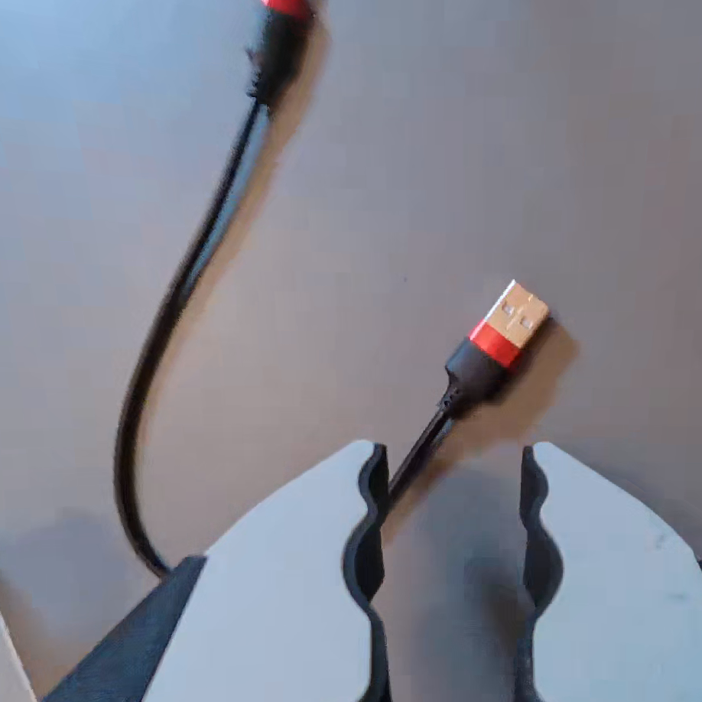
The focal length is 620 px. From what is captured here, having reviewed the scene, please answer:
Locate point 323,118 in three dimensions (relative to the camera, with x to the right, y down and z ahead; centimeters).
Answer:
(-0.4, -5.6, 17.7)

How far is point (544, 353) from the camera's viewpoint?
15.6 cm

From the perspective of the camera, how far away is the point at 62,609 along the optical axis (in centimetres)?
18.1

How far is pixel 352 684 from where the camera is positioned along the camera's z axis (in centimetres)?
6.7

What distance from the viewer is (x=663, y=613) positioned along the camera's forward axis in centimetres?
7.2

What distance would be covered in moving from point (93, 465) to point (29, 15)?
0.12 meters

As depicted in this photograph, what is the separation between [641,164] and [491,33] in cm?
4.9

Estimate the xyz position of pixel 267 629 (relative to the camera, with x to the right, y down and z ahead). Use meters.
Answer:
(-0.011, 0.037, 0.078)

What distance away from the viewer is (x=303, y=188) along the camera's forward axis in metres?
0.18

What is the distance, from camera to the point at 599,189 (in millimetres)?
157

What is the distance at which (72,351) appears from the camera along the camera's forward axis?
7.41 inches

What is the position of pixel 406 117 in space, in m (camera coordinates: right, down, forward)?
(0.016, -0.056, 0.172)

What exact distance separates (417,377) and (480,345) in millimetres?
20

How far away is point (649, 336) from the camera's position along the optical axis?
0.491 feet

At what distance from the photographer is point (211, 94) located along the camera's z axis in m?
0.18
